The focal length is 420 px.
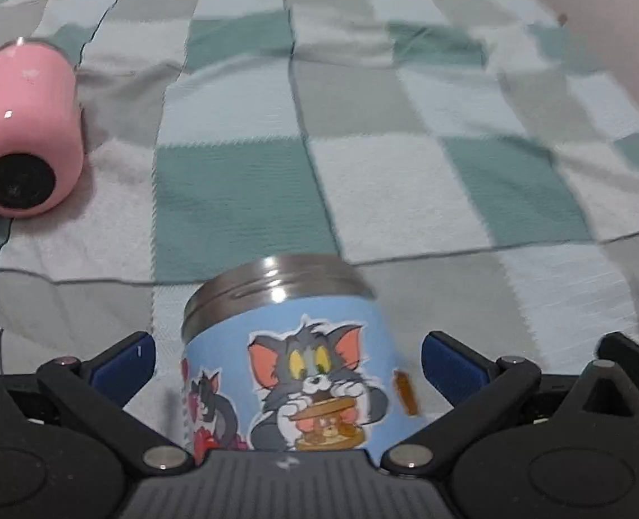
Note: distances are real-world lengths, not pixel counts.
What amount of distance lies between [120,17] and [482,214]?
39.5 centimetres

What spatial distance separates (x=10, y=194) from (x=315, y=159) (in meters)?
0.195

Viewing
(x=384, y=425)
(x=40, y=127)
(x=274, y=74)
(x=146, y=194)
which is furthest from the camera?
(x=274, y=74)

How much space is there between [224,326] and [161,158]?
0.166 m

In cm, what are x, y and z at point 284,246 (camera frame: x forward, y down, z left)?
(23.1, -0.7, 1.9)

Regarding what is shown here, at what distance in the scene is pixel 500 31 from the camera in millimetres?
405

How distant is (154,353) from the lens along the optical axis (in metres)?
0.140

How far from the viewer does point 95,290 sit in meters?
0.198

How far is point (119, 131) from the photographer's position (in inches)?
10.08

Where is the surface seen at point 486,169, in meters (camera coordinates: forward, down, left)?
(0.286, -0.064, -0.123)

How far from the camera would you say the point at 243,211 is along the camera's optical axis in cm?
24.1

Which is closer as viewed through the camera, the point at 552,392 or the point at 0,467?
the point at 0,467

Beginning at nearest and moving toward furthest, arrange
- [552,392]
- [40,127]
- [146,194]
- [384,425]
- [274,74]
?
[552,392], [384,425], [40,127], [146,194], [274,74]

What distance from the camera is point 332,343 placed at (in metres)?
0.123

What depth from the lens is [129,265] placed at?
211 millimetres

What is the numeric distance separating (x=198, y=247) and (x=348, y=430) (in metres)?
0.146

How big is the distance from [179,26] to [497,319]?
376 millimetres

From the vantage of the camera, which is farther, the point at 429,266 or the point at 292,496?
the point at 429,266

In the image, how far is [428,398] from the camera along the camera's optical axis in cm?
19.0

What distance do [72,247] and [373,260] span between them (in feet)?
0.567

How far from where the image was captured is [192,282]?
212mm

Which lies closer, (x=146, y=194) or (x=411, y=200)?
(x=146, y=194)

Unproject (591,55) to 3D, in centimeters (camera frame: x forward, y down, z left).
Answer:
(41.6, -25.6, -36.3)
